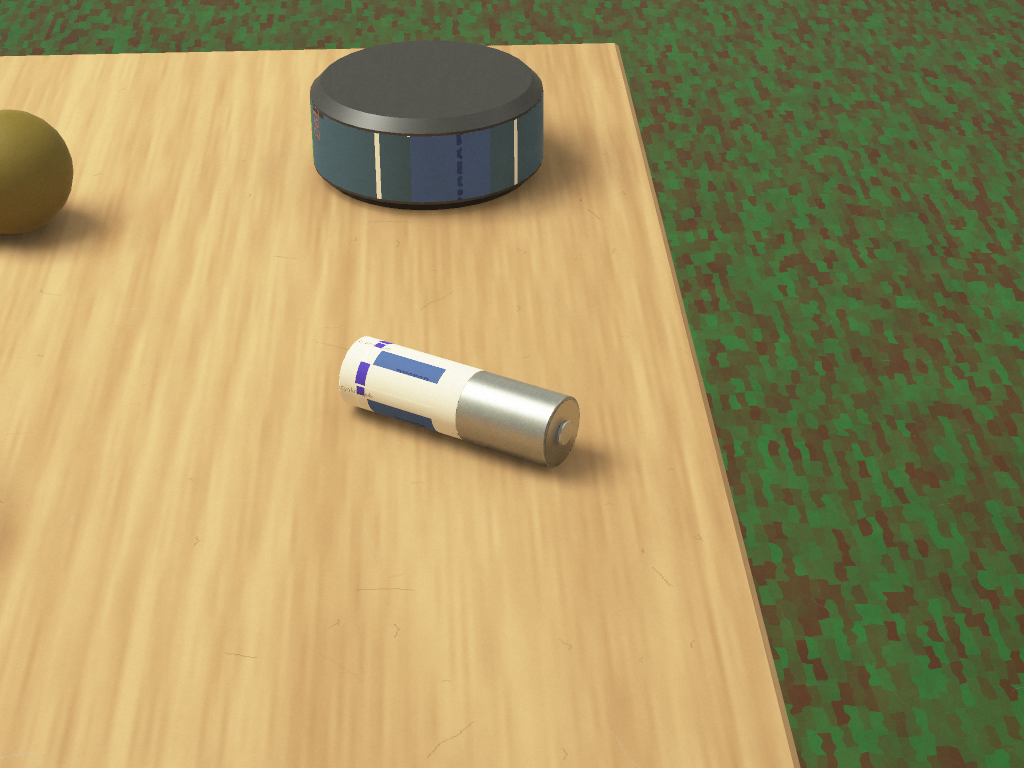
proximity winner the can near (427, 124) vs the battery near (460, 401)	The battery
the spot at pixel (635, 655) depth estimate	515 mm
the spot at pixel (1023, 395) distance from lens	2496 mm
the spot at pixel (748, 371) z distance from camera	2551 mm
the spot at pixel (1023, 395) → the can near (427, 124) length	1890 mm
